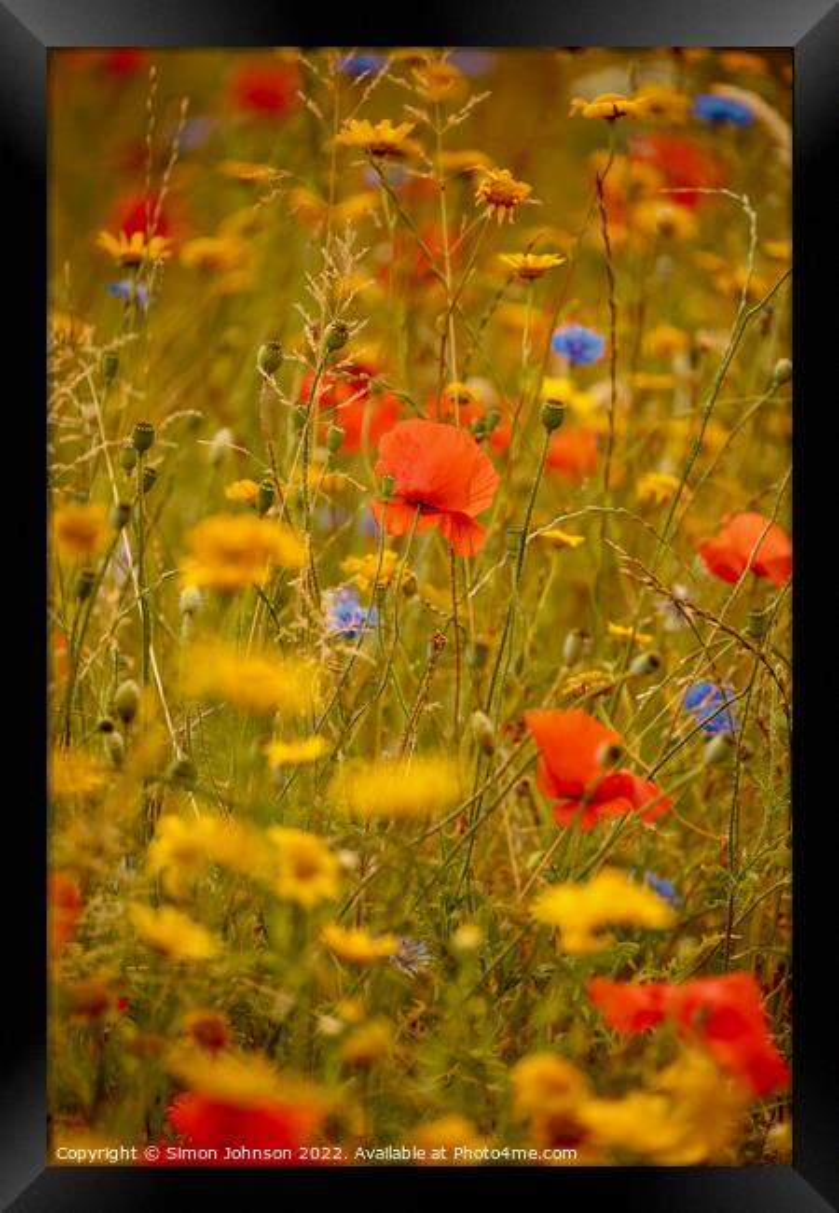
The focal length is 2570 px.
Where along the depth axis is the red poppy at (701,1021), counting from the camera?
About 95.6 centimeters.
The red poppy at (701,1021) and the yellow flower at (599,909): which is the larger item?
The red poppy, by longest dimension.
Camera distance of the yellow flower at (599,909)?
Maybe 95.4 centimeters.
